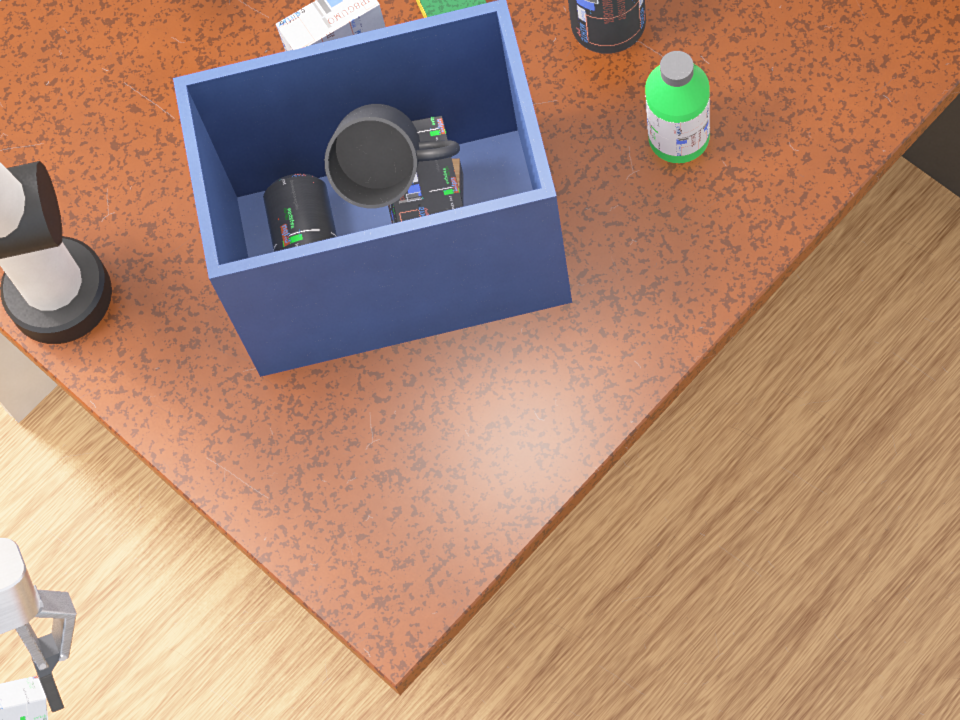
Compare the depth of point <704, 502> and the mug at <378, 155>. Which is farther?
point <704, 502>

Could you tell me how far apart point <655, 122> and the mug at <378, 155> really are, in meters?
0.26

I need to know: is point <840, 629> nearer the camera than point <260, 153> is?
No

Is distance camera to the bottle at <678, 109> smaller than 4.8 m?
Yes

